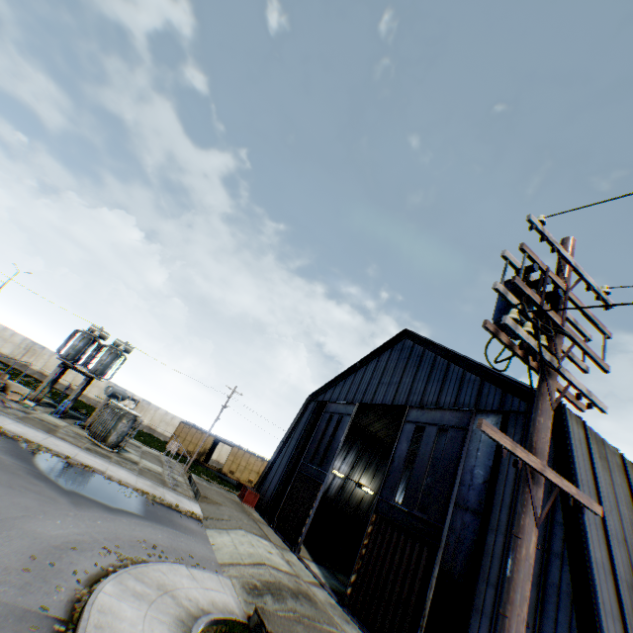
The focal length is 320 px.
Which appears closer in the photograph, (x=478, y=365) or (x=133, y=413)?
(x=478, y=365)

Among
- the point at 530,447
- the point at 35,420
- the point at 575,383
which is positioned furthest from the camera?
the point at 35,420

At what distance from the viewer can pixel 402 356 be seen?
23.8 meters

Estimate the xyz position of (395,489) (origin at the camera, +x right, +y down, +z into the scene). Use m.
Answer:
(4.18, 9.17, 16.81)

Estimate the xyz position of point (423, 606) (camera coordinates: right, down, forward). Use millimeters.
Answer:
(4204, 11372, 12398)

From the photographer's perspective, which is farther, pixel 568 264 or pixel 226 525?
pixel 226 525

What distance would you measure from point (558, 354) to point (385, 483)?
52.0 ft

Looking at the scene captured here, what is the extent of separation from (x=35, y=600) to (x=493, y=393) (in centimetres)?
1755

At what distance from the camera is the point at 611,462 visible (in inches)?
508

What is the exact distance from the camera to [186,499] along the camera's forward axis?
2131 centimetres

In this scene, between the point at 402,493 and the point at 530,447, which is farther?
the point at 402,493

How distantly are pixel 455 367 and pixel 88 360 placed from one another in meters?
29.6

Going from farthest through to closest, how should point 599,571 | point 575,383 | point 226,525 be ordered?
1. point 226,525
2. point 599,571
3. point 575,383

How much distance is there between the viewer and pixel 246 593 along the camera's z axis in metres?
12.4

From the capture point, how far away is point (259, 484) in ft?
99.9

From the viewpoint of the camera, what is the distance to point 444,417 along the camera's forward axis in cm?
1692

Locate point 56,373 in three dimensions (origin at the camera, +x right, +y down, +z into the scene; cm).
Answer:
(-2107, 462, 2569)

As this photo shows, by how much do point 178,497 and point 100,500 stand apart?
23.8ft

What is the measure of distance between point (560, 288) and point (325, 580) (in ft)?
67.8

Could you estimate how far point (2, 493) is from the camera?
10.9 meters

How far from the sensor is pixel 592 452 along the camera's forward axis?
12.3m

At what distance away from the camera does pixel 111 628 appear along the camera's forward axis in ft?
24.1

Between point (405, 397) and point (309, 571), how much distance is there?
1147 centimetres
